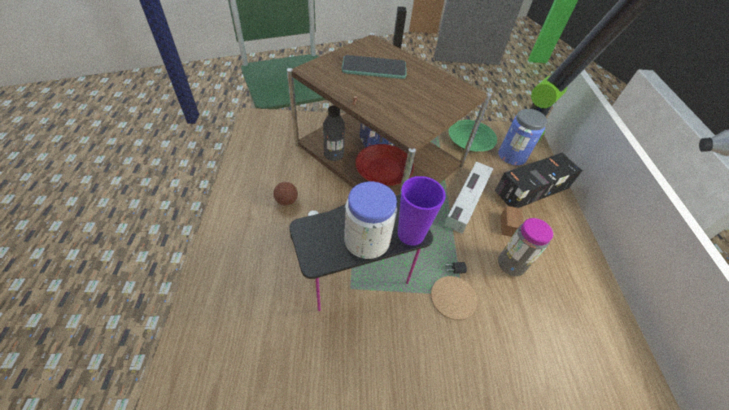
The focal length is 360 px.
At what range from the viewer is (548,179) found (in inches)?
34.59

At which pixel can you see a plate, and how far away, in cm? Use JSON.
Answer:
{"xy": [481, 140], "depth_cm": 105.8}

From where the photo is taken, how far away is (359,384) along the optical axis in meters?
0.623

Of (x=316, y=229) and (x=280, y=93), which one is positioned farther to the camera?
(x=280, y=93)

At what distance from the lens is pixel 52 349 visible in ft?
4.597

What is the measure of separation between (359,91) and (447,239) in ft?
1.279

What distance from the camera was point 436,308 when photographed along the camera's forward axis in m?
0.718

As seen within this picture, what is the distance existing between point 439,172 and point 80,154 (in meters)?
2.150

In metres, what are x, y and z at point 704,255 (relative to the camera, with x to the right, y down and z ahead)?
(0.595, 0.087, 0.626)

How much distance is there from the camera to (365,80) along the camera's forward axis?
815 millimetres

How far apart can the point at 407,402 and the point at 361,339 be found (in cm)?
13.0

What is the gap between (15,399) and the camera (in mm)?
1289

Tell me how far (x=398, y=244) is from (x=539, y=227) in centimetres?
29.2

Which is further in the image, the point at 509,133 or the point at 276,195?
the point at 509,133

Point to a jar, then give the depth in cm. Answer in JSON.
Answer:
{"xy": [369, 220], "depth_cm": 51.1}

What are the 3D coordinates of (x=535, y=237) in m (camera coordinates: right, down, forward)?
(0.324, 0.062, 0.678)

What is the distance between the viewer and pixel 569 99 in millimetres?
1024

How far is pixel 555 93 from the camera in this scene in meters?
0.934

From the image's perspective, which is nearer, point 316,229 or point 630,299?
point 316,229
